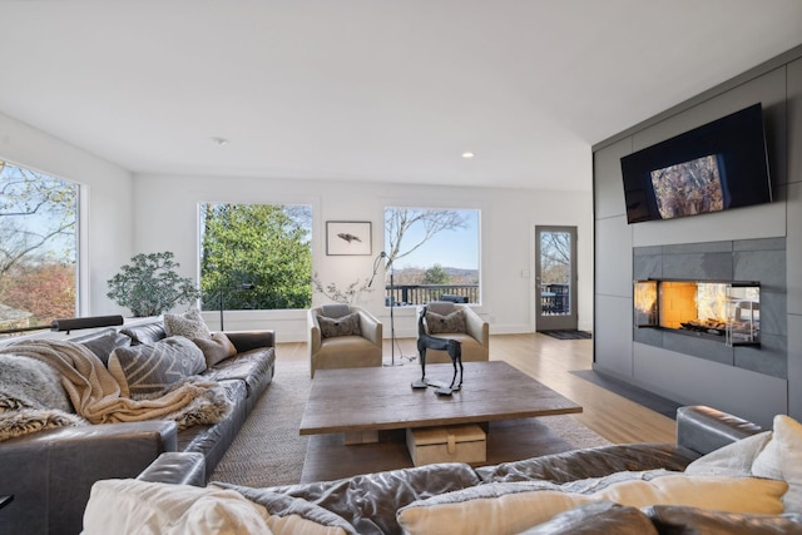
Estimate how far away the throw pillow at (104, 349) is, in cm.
212.7
